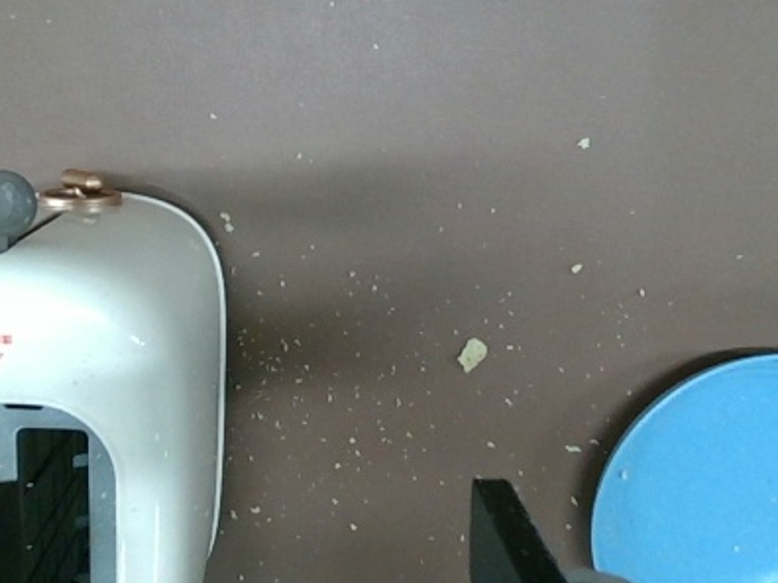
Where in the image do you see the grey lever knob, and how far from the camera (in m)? <2, 201>, 0.266 m
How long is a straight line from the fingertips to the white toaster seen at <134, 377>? 0.108 m
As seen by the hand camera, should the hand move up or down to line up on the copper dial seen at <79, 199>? Up
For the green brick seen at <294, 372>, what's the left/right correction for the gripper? There isn't a green brick in this view.
